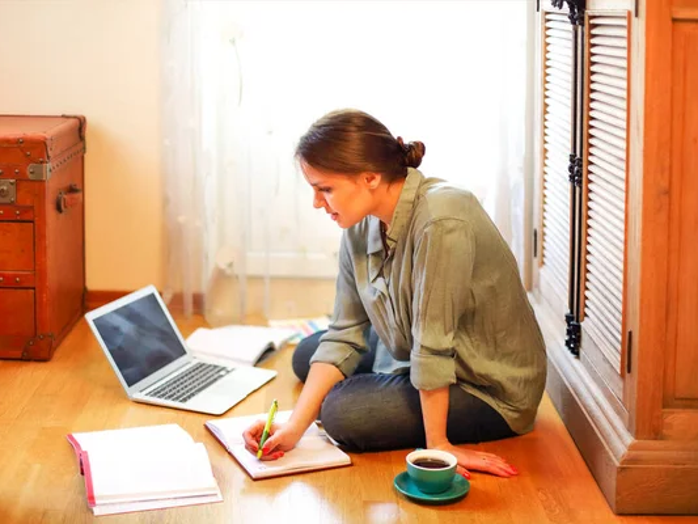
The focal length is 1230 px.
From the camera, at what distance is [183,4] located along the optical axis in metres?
3.30

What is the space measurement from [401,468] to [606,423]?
407 mm

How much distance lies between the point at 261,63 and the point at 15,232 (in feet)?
2.65

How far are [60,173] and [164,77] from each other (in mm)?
417

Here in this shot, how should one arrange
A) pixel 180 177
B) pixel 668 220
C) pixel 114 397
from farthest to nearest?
pixel 180 177
pixel 114 397
pixel 668 220

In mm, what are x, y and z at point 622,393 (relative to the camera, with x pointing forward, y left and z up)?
(2254, -501, -241)

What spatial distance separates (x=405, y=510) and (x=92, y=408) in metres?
0.87

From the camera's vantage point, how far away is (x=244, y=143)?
3.37 meters

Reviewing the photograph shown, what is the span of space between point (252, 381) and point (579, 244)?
85 cm

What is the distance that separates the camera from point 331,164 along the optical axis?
230 centimetres

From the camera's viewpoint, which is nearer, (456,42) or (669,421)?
(669,421)

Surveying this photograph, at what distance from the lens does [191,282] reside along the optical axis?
3458mm

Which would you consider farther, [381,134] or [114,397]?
[114,397]

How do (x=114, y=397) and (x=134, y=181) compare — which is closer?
(x=114, y=397)

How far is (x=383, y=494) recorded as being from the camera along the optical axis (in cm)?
229

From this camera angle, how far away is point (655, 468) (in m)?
2.16

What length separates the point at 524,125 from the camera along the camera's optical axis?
10.8 feet

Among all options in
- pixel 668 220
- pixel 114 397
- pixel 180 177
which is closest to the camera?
pixel 668 220

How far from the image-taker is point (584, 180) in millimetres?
2523

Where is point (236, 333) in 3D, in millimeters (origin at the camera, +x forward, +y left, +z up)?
(3267, 299, -190)

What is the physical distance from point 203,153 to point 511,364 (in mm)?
1268

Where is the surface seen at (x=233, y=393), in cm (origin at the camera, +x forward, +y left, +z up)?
(284, 27, -30)

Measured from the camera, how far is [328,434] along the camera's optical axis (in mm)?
2494
